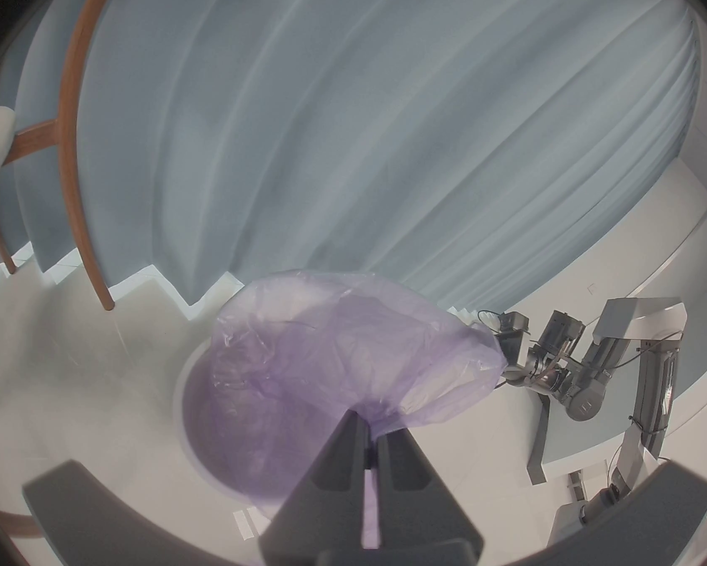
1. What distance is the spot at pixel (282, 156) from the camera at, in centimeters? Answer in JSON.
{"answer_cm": 32.3}
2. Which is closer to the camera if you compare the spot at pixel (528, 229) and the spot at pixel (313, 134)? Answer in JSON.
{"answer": "spot at pixel (313, 134)"}
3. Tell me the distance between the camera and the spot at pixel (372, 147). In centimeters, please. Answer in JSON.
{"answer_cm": 31.5}
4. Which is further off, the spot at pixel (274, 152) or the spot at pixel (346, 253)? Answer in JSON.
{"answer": "spot at pixel (346, 253)"}
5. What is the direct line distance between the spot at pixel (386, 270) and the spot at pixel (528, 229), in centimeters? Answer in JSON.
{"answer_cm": 62.4}
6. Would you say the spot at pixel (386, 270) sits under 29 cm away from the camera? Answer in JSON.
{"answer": false}
